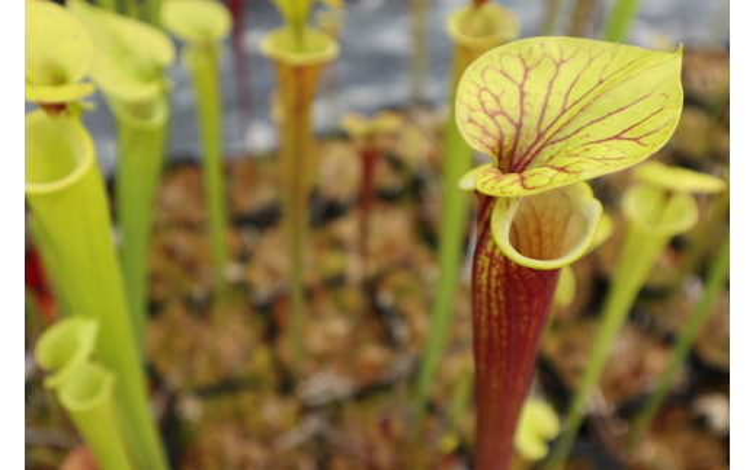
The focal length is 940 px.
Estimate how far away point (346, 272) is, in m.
0.962
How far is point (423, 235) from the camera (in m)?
1.019
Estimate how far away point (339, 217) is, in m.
1.022
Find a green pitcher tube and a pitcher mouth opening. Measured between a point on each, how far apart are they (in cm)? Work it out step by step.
Green pitcher tube: pixel (295, 150), depth ≈ 69.3 cm
Pitcher mouth opening: pixel (55, 152), depth ≈ 50.7 cm
Gap in the image plane ≈ 11.4 cm
Depth gap = 69.3 - 50.7 = 18.6 cm
Total distance = sqrt(gap in the image plane^2 + depth gap^2) = sqrt(11.4^2 + 18.6^2) = 21.8 cm
